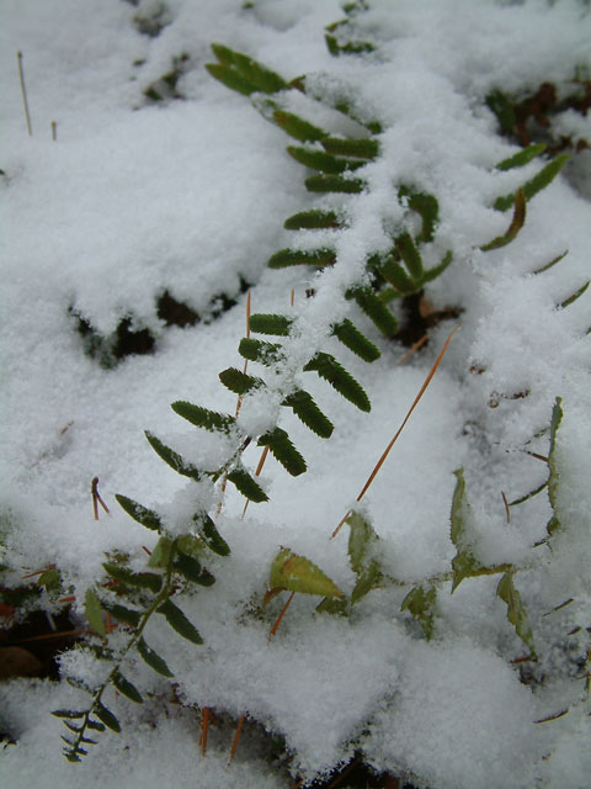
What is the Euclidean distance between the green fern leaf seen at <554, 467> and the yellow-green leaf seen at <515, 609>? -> Approximately 57 mm.
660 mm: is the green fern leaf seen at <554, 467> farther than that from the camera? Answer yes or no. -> No.
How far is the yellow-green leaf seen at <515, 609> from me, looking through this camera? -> Approximately 256 mm.
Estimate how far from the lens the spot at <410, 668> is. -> Approximately 279 mm.
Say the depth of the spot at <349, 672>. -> Approximately 271 mm.
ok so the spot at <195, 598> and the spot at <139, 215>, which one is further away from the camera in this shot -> The spot at <139, 215>.
